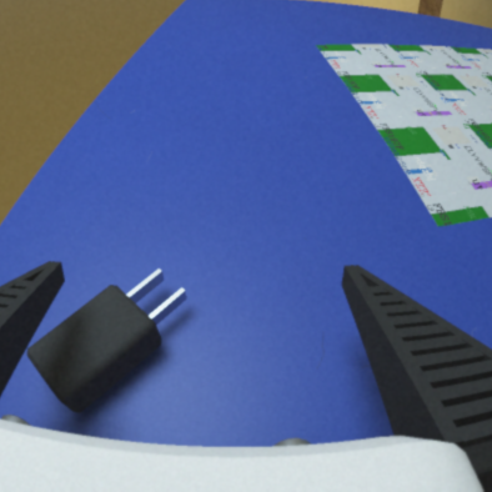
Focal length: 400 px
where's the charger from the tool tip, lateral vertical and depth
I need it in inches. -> 1.3 inches left, 0.9 inches down, 0.3 inches back
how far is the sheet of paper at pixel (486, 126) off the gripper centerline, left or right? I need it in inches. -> 7.2 inches right
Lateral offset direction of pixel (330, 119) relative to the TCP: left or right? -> Right
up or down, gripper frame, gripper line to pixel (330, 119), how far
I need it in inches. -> 1.1 inches up
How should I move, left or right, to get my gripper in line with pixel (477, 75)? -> Right
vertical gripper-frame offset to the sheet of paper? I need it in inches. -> 1.2 inches up
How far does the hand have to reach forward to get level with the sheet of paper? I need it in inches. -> 5.2 inches
